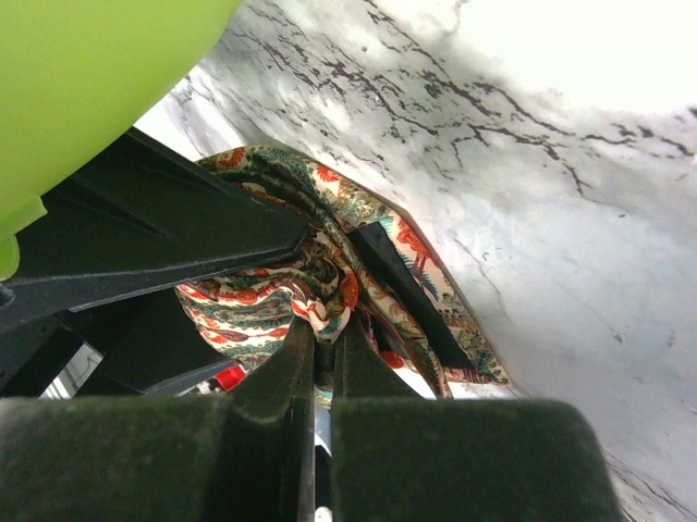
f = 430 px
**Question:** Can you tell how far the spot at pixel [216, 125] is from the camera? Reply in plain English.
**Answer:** Its depth is about 18.2 cm.

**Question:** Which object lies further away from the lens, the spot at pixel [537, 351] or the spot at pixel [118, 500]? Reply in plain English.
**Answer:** the spot at pixel [537, 351]

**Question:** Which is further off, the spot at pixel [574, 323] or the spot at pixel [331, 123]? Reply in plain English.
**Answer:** That's the spot at pixel [331, 123].

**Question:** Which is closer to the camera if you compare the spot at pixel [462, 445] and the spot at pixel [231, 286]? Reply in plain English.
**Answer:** Should be the spot at pixel [462, 445].

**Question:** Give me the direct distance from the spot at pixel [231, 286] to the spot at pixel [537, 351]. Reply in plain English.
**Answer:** Just about 8.7 cm.

